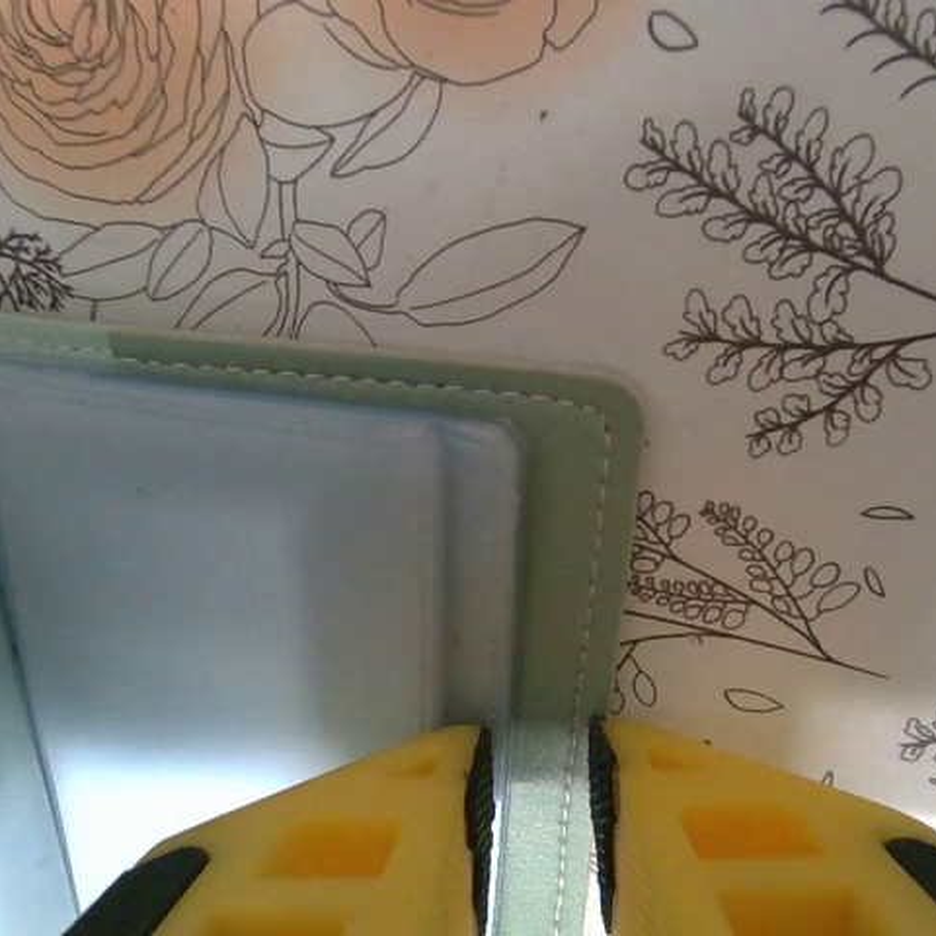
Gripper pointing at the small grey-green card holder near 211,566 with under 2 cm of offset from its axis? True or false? false
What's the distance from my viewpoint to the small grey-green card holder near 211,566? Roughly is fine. 9 cm
